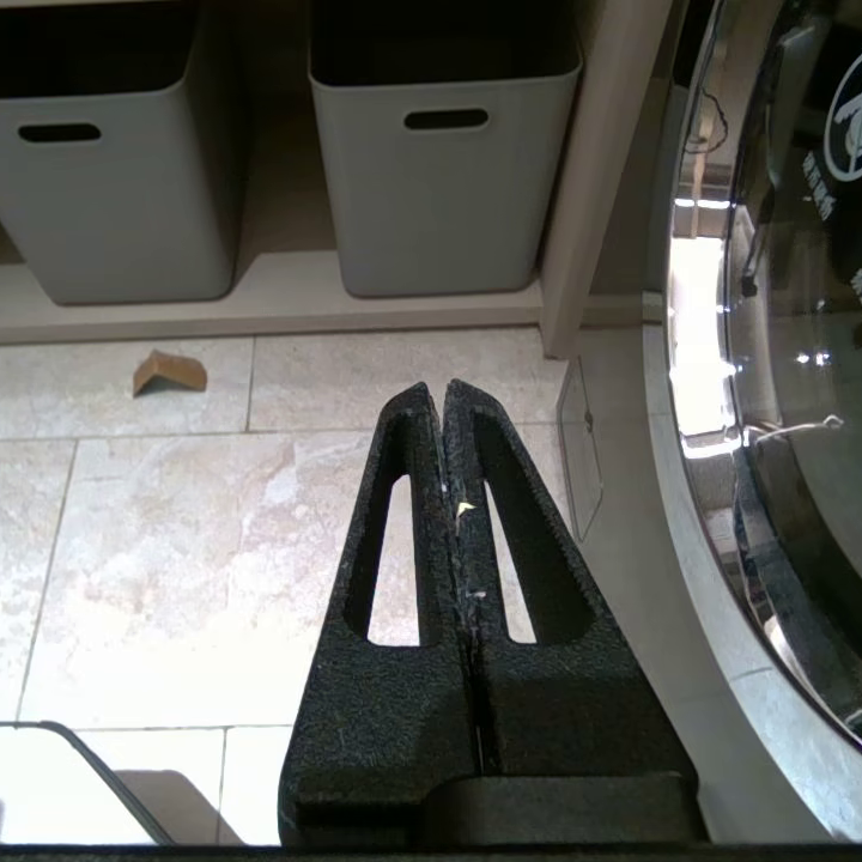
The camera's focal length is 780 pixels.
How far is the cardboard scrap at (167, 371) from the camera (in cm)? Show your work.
Physical size ≈ 8.2 cm
Edges: (134, 374), (204, 368)
Apparent size = √((204 - 134)² + (374 - 368)²) = 70 px
Depth = focal length · physical size / apparent size = 780 · 8.2 / 70 = 91.4 cm
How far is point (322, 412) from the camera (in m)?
0.920
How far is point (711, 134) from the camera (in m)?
0.442
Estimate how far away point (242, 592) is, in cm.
80.3
